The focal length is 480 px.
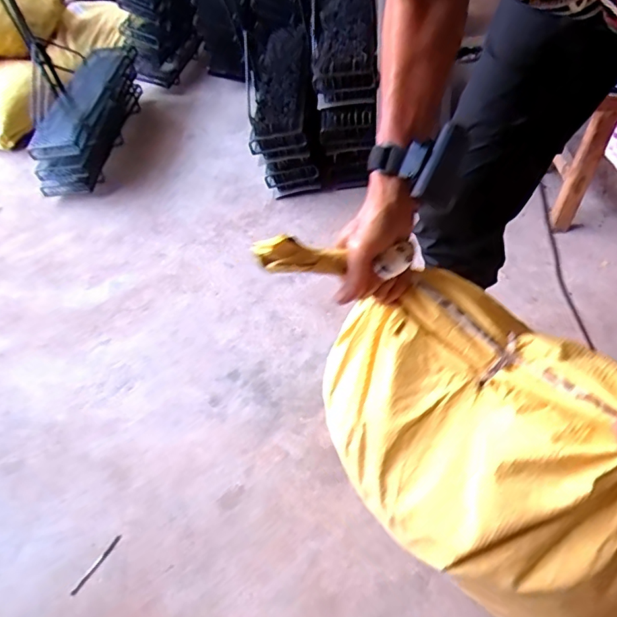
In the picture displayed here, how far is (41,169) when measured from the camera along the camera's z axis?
115.3 cm

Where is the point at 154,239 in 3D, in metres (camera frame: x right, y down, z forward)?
(-0.385, -0.173, 1.206)

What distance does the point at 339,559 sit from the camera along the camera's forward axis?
30.14 inches

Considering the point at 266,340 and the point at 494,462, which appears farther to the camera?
the point at 266,340

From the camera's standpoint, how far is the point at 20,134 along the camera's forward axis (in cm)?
134.2

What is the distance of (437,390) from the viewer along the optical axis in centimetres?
45.3

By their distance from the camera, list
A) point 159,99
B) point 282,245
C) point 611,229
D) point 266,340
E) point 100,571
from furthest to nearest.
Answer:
point 159,99 > point 611,229 > point 266,340 > point 100,571 > point 282,245

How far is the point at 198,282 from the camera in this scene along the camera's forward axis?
111.8 cm

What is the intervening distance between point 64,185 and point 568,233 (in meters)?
1.24

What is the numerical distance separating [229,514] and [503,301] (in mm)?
696

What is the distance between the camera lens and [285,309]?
3.501ft

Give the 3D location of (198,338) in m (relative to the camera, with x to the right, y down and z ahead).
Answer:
(-0.233, 0.064, 1.031)

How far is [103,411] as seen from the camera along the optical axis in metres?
0.93

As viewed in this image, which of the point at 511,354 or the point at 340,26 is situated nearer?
the point at 511,354

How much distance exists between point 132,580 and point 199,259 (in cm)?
67.1

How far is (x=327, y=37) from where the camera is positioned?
1.21 meters

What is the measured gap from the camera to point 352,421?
534 millimetres

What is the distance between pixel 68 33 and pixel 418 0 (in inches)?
62.31

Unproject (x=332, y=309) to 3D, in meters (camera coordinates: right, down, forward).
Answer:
(0.054, 0.003, 1.065)

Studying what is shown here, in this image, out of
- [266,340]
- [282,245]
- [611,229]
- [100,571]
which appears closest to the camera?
[282,245]

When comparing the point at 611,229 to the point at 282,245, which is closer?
the point at 282,245

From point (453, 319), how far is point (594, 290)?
0.77 meters

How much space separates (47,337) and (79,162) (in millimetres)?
449
